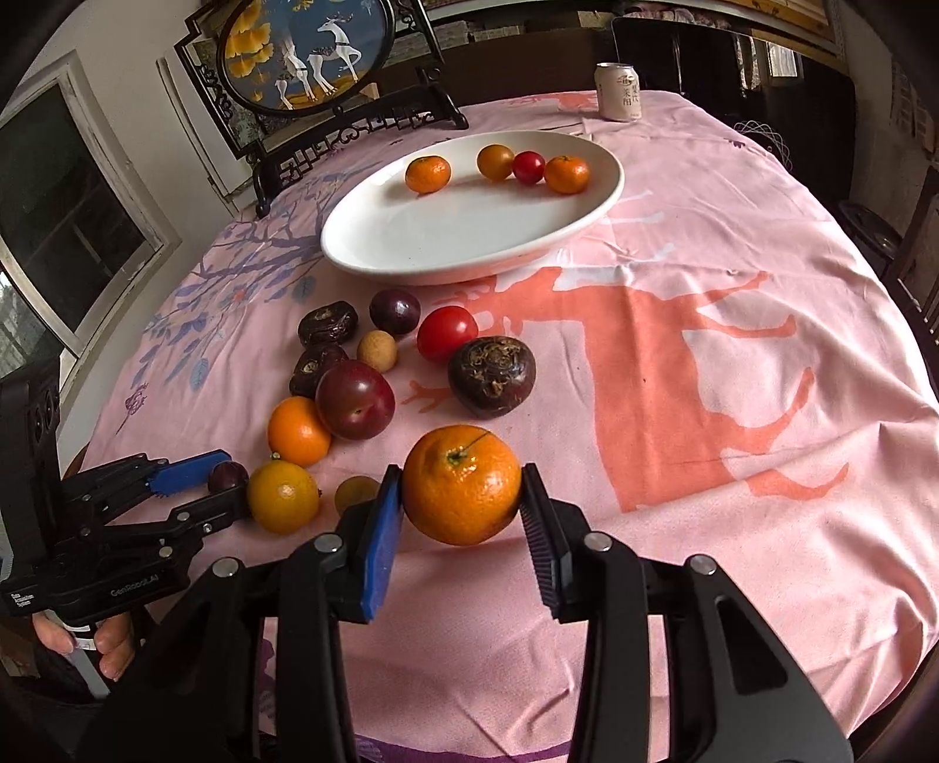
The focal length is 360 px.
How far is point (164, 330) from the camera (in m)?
0.375
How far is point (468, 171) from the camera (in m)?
0.328
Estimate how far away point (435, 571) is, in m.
0.128
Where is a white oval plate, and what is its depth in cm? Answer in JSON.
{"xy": [474, 229], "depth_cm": 26.2}
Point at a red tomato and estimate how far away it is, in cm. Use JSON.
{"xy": [451, 327], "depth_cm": 18.2}
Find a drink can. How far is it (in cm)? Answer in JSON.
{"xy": [617, 91], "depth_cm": 33.8}
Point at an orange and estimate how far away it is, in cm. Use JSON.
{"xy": [461, 480], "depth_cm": 10.2}
